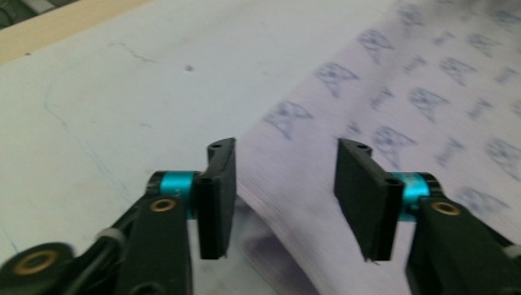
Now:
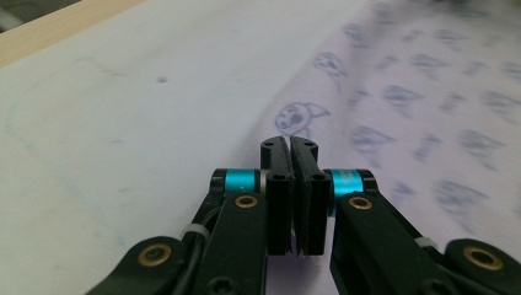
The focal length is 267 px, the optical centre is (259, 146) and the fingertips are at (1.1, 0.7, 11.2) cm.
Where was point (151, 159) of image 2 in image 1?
[175, 143]
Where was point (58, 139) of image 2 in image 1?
[90, 119]
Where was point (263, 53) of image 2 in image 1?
[289, 48]
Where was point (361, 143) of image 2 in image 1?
[383, 143]
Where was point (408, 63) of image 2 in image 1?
[436, 66]
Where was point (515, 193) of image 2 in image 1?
out of view
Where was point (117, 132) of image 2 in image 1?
[145, 115]
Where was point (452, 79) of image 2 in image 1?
[481, 85]
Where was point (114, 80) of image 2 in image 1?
[145, 66]
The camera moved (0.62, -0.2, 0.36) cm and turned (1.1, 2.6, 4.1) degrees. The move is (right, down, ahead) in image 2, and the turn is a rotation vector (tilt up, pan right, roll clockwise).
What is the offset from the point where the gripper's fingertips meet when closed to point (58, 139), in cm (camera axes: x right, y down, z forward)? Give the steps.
Match in image 1: (90, 119)
Lens distortion: small, but the parallax is too slight for a reliable depth
Depth ≈ 16.6 cm
Right of the camera = (x - centre x) * depth / focal length = (58 - 259) * 16.6 / 267 = -12.5 cm
Down from the camera = (y - centre y) * depth / focal length = (139 - 146) * 16.6 / 267 = -0.4 cm
Offset = (right, down, depth) - fingertips = (-12.5, -0.4, 16.6) - (1.1, 0.7, 11.2) = (-13.6, -1.1, 5.4) cm
Is that point where the fingertips would close? no
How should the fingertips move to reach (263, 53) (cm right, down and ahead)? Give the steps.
Match in image 1: (289, 48)
Lens distortion: small
Corrected for the turn = (289, 48) rotated by (-1.1, -2.6, -4.1) degrees = (270, 53)
Shift in x = 270 - 263 = 7 px, too small to triangulate
Depth ≈ 22.4 cm
Right of the camera = (x - centre x) * depth / focal length = (263 - 259) * 22.4 / 267 = 0.3 cm
Down from the camera = (y - centre y) * depth / focal length = (53 - 146) * 22.4 / 267 = -7.8 cm
Offset = (right, down, depth) - fingertips = (0.3, -7.8, 22.4) - (1.1, 0.7, 11.2) = (-0.8, -8.5, 11.2) cm
Is that point where the fingertips would close? no
